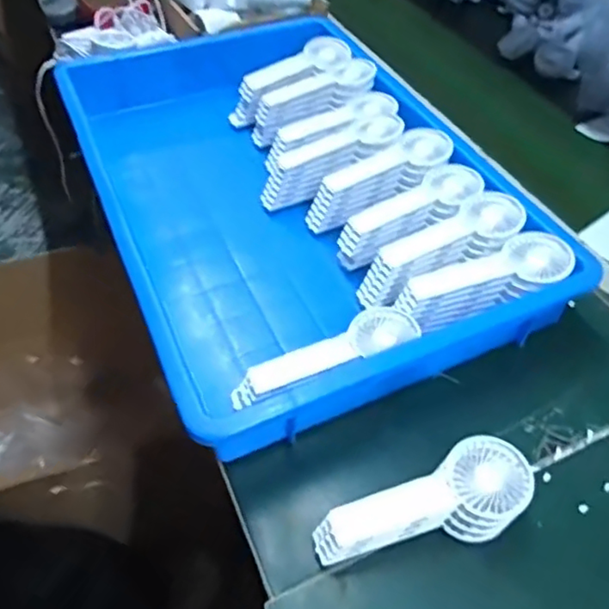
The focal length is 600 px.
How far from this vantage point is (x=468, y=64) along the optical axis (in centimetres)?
91.0

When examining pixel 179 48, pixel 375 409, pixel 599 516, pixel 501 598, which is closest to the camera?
pixel 501 598

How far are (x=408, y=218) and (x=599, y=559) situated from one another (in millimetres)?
321

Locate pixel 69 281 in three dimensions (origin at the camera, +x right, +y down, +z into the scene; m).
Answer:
(-0.440, -0.044, 1.143)

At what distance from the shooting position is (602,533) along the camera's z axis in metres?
0.449

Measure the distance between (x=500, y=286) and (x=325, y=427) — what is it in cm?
19.2

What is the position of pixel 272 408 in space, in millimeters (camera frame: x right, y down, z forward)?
(-22, 72, 430)

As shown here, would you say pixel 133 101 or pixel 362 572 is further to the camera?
pixel 133 101

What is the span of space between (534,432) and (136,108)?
621mm

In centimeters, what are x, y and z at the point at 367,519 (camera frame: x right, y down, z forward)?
(4.3, 14.5, 41.9)

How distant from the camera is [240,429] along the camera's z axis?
1.394ft

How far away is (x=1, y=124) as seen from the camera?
2241 millimetres

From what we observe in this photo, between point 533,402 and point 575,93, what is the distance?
0.587m

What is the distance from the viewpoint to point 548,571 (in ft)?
1.399

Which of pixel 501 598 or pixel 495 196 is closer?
pixel 501 598

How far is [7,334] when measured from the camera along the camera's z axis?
1.187 meters

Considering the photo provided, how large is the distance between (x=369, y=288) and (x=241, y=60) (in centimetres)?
44.5

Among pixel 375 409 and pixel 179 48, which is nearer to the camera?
pixel 375 409

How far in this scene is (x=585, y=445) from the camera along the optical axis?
493 millimetres

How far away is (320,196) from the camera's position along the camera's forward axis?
613 millimetres

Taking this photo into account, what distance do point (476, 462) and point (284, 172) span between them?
34.8 cm

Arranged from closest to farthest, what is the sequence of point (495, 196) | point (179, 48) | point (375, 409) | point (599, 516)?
point (599, 516), point (375, 409), point (495, 196), point (179, 48)

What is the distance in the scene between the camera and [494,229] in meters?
0.552
